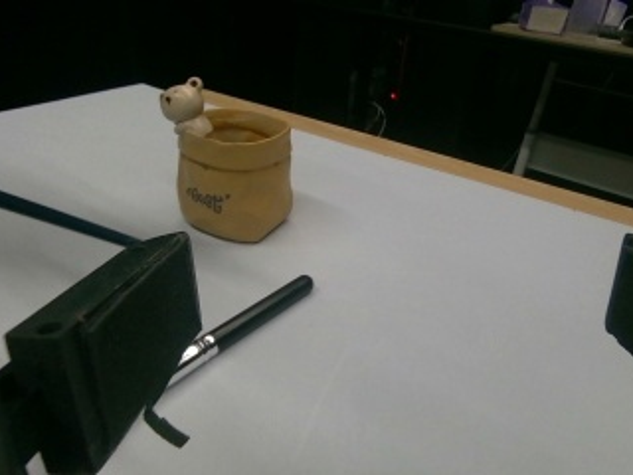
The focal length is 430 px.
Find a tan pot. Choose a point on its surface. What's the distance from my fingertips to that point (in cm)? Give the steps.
Where the fingertips would meet: pixel (401, 262), depth ≈ 11.2 cm
Tan pot: pixel (232, 183), depth ≈ 28.5 cm
Ahead = object depth − fingertip depth = 28.5 − 11.2 = 17.3 cm
Right of the fingertips ≈ -9.8 cm
Down from the fingertips ≈ -4.2 cm
Distance = √(ahead² + right² + down²) = √(17.3² + (-9.8)² + (-4.2)²) = 20.3 cm
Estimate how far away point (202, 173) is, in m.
0.287
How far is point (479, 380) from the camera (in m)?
0.225
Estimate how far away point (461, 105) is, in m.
1.701
